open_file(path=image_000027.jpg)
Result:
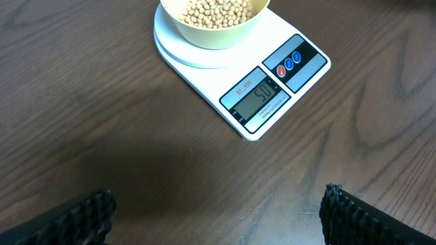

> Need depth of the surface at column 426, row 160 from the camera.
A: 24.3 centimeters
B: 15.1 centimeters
A
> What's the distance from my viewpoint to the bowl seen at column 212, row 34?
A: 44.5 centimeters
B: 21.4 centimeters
B
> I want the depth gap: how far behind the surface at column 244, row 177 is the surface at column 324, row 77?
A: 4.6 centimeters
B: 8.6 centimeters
A
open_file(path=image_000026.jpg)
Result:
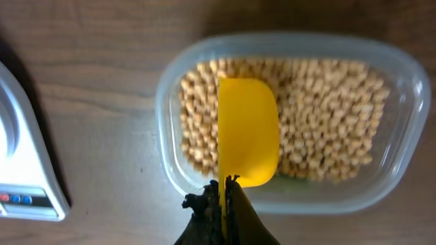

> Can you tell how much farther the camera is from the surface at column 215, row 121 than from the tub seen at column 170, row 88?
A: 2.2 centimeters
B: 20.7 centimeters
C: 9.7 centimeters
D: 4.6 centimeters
A
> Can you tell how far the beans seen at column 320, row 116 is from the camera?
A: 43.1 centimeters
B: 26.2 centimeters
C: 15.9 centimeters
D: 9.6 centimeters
C
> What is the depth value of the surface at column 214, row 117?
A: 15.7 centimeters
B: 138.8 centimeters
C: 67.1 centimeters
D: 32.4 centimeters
A
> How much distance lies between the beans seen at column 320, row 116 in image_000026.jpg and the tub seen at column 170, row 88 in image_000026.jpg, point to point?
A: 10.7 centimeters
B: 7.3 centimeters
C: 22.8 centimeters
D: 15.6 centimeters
A
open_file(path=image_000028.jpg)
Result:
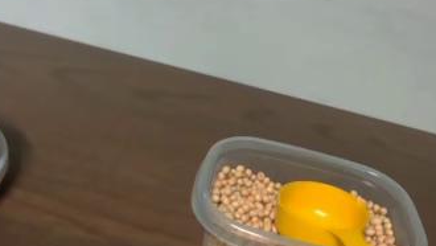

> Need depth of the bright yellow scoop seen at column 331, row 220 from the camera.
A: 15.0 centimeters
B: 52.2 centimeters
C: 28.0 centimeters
C
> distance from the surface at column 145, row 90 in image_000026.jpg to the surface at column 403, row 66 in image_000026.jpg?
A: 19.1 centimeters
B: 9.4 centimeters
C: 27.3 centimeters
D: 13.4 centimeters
A
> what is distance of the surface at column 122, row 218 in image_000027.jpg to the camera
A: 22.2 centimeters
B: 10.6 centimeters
A
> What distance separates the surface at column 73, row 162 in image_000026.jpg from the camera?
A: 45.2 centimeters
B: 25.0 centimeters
B
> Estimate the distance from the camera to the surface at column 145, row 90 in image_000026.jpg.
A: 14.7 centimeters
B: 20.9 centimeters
B
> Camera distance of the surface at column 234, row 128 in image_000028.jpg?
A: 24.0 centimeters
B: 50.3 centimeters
B
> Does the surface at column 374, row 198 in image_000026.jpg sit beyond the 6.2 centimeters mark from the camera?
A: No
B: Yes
B
